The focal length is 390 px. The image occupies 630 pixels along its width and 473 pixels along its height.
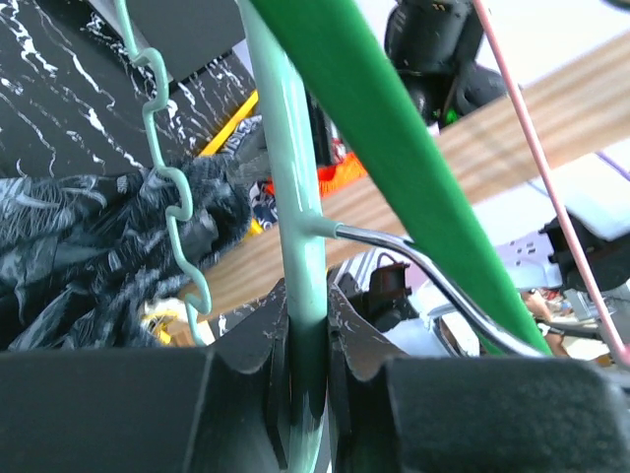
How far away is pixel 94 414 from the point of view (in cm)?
3.1

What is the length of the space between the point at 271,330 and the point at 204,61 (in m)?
0.635

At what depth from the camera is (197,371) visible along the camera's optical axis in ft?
0.119

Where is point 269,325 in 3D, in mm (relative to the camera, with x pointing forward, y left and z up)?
(99, 12, -22)

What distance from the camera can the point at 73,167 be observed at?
1.318 ft

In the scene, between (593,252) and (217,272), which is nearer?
(217,272)

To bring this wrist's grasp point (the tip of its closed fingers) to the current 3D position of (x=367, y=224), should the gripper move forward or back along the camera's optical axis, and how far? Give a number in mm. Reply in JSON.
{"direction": "forward", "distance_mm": 100}

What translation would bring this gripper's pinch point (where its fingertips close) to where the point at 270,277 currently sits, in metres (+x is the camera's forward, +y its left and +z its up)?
(0.150, 0.034, -0.010)

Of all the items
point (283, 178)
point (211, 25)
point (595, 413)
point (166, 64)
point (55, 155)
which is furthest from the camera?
point (211, 25)

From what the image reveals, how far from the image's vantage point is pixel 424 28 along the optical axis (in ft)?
0.954

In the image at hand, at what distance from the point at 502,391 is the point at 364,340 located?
5.8 centimetres

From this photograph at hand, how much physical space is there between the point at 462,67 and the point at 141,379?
0.349 meters

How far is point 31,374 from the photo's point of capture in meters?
0.033

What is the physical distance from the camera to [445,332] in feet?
3.270

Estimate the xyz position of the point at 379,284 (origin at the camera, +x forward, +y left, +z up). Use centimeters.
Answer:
(57.9, -9.5, -6.6)

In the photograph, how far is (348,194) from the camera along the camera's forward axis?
252mm

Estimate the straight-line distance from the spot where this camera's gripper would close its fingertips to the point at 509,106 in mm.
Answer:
143

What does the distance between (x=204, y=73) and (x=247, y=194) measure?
432mm

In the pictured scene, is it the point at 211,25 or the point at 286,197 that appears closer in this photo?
the point at 286,197

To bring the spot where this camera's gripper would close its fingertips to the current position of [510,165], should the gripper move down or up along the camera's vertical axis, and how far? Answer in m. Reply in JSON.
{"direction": "up", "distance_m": 0.059}

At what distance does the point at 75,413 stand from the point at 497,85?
0.385 meters

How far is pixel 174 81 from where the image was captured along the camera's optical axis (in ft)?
1.838

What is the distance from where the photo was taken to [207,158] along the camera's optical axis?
305 mm

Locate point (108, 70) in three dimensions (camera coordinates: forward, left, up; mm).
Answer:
(489, 267, 218)

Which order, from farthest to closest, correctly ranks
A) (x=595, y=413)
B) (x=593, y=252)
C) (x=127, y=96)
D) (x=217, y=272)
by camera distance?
(x=127, y=96) > (x=593, y=252) > (x=217, y=272) > (x=595, y=413)

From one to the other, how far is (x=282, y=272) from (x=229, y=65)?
1.843 feet

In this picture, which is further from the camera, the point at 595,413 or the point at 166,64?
the point at 166,64
